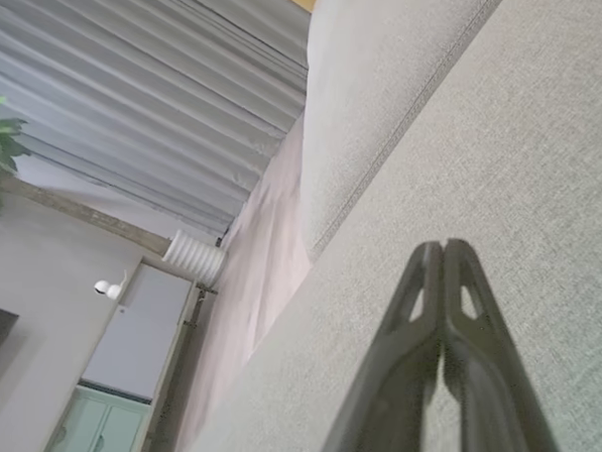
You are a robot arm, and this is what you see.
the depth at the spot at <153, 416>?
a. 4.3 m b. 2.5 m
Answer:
b. 2.5 m
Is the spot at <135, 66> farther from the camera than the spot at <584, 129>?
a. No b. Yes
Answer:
b. Yes
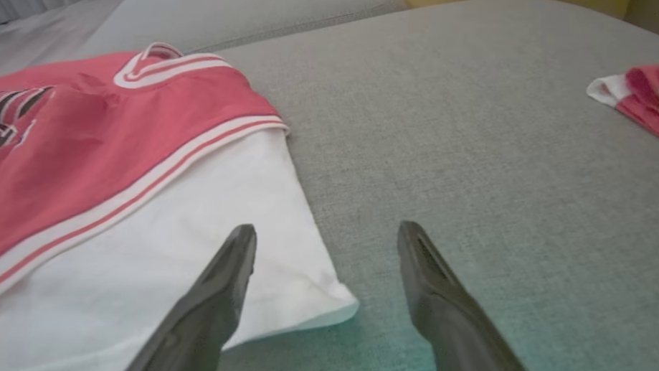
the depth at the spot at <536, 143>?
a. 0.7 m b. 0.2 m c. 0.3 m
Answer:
b. 0.2 m
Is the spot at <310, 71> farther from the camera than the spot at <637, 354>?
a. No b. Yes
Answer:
b. Yes
